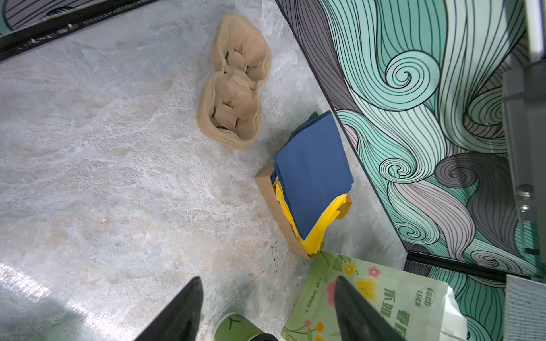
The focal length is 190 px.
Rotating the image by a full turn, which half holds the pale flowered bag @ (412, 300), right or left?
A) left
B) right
B) right
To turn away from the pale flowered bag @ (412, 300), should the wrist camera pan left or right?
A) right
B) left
B) left
